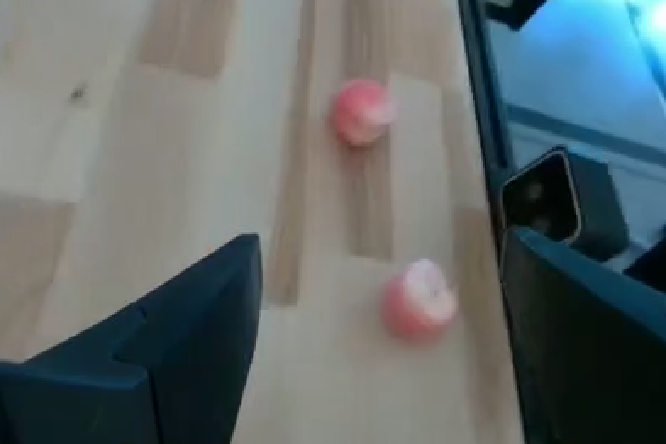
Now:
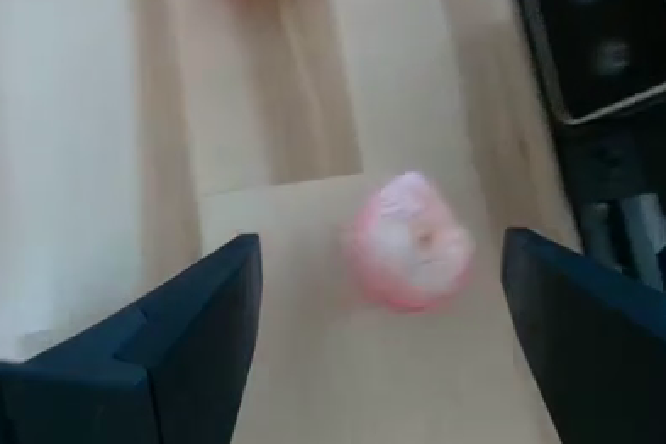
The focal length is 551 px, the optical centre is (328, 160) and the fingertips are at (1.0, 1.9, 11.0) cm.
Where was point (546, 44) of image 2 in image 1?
[505, 221]
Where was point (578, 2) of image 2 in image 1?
[526, 199]
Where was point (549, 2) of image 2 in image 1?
[509, 199]
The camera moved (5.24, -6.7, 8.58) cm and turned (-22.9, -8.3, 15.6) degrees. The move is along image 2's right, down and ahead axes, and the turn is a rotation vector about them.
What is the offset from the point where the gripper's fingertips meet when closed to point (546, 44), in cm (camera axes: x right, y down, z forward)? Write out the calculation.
Same point in image 1: (505, 221)
Lens distortion: small
Corrected for the turn = (505, 221) rotated by (22.9, 8.3, -15.6) degrees = (590, -75)
Disparity in y = -75 - 44 = -119 px
Pixels from centre = -75 - 160 = -235 px
Depth = (focal length × move down - pixels from centre × move ahead) / disparity = (551 × (-6.7) - (-235) × 8.58) / (-119) = (-3691.7 - (-2016.3)) / (-119) = -1675.4 / (-119) = 14.1 cm
Right of the camera = (x - centre x) × depth / focal length = (546 - 328) × 14.1 / 551 = 5.6 cm
Down from the camera = (y - centre y) × depth / focal length = (44 - 160) × 14.1 / 551 = -3.0 cm
From the fingertips = (right, down, depth) - fingertips = (5.6, -3.0, 14.1) - (1.0, 1.9, 11.0) = (4.6, -4.9, 3.1) cm
Between the fingers? no
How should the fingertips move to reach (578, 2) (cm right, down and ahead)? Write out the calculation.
Same point in image 1: (526, 199)
Lens distortion: small
Corrected for the turn = (526, 199) rotated by (22.9, 8.3, -15.6) degrees = (613, -108)
Disparity in y = -108 - 2 = -110 px
Pixels from centre = -108 - 160 = -268 px
Depth = (focal length × move down - pixels from centre × move ahead) / disparity = (551 × (-6.7) - (-268) × 8.58) / (-110) = (-3691.7 - (-2299.44)) / (-110) = -1392.26 / (-110) = 12.7 cm
Right of the camera = (x - centre x) × depth / focal length = (578 - 328) × 12.7 / 551 = 5.8 cm
Down from the camera = (y - centre y) × depth / focal length = (2 - 160) × 12.7 / 551 = -3.6 cm
From the fingertips = (right, down, depth) - fingertips = (5.8, -3.6, 12.7) - (1.0, 1.9, 11.0) = (4.8, -5.5, 1.7) cm
Between the fingers? no
